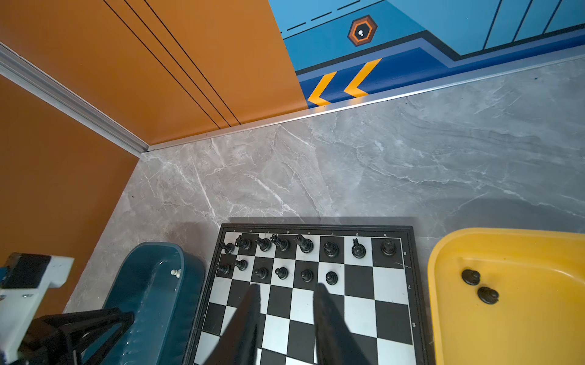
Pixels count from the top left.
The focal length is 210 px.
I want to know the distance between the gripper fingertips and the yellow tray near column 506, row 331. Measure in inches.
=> 10.4 in
